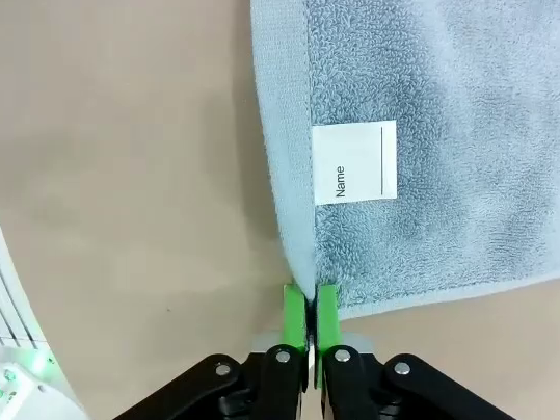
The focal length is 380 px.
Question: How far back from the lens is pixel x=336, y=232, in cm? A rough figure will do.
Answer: 14 centimetres

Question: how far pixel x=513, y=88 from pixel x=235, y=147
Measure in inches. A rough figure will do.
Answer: 5 inches

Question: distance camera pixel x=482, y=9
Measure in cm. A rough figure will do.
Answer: 12 centimetres

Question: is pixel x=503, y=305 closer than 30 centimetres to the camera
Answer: Yes

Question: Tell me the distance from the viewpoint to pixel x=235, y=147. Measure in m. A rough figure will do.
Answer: 0.14 metres

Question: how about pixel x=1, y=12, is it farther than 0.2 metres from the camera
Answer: No

